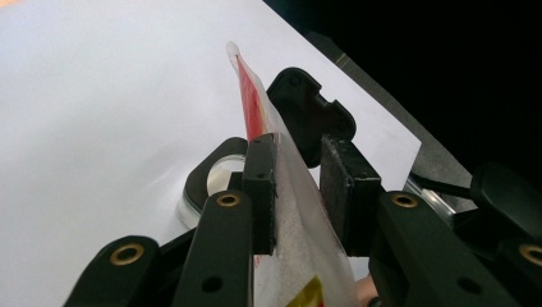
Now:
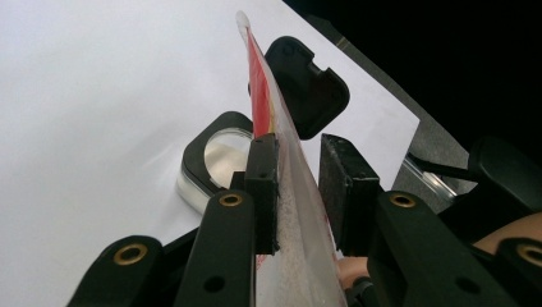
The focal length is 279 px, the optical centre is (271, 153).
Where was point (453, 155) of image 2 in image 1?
[451, 172]
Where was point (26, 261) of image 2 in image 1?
[18, 289]
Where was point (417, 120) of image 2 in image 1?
[418, 143]
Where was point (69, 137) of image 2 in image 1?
[70, 158]
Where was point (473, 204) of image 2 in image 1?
[475, 229]
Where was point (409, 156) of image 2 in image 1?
[410, 175]
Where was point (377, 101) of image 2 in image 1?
[379, 123]
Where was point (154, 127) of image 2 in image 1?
[156, 148]
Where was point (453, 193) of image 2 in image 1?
[452, 211]
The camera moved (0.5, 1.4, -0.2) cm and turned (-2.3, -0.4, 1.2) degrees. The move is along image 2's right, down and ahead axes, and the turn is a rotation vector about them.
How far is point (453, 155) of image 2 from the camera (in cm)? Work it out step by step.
In image 1: (451, 172)
Lens distortion: small
Without the rotation = (451, 172) rotated by (2.3, 0.4, -1.2) degrees = (454, 157)
Parallax in y = 157 − 155 = 2 px, too small to triangulate
Depth ≈ 146.8 cm
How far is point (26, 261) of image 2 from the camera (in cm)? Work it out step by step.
In image 1: (18, 289)
Lens distortion: small
Without the rotation = (18, 289) rotated by (2.3, 0.4, -1.2) degrees = (29, 280)
Parallax in y = 280 − 261 = 19 px
Pixels from centre = 280 − 153 = 127 px
Depth = (focal length × move down − pixels from centre × move ahead) ÷ parallax = (279 × 1.4 − 127 × (-0.2)) ÷ 19 = (390.6 − (-25.4)) ÷ 19 = 416 ÷ 19 = 21.9 cm
